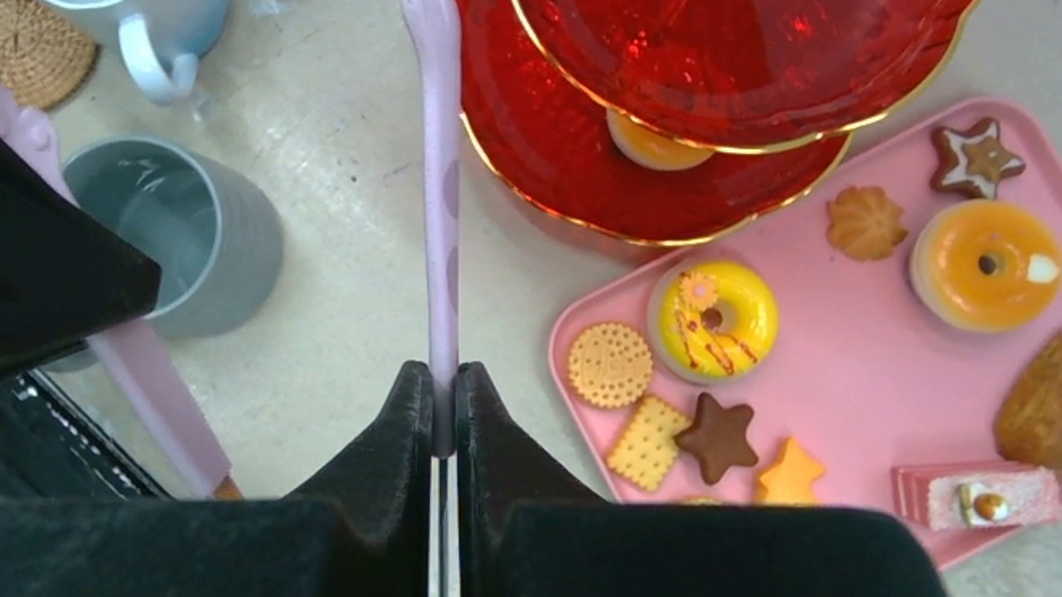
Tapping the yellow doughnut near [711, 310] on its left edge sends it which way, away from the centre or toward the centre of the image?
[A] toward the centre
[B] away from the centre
[B]
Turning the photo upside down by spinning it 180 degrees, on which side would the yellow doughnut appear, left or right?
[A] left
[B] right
[A]
